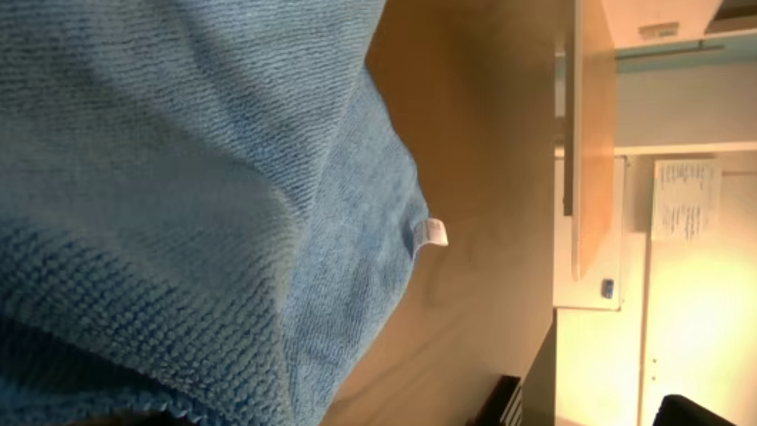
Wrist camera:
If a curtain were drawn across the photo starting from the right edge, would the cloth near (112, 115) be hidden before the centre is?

No.

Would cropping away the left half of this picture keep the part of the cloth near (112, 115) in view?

No.

